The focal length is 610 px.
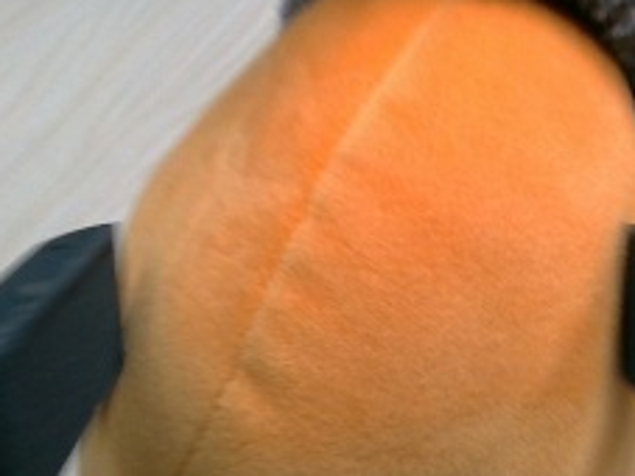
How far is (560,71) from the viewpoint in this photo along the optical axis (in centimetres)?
9.5

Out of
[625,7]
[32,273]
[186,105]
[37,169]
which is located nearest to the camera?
[32,273]

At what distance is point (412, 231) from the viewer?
76 mm

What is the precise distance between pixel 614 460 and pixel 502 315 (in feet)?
0.111

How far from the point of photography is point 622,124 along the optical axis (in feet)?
0.308

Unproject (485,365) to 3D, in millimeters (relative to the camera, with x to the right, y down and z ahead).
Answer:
(21, 16, 77)

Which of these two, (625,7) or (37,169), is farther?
(37,169)

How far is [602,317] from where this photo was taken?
85 millimetres

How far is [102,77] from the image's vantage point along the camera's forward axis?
0.323m

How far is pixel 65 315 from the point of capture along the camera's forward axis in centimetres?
6.9

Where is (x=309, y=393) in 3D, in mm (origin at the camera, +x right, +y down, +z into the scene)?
(-1, 19, 74)

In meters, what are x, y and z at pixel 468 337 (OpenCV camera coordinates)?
(0.019, 0.012, 0.076)

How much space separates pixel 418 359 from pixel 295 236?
0.021 metres

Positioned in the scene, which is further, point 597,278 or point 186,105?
point 186,105

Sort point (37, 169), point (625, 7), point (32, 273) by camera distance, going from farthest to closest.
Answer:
1. point (37, 169)
2. point (625, 7)
3. point (32, 273)

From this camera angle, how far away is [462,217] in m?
0.077

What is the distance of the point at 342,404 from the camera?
0.074 metres

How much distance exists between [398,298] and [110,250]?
0.039m

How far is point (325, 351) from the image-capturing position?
7.4 centimetres

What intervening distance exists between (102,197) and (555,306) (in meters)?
0.211

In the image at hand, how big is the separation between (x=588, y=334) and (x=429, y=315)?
2.5 cm

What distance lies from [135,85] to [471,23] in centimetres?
25.7
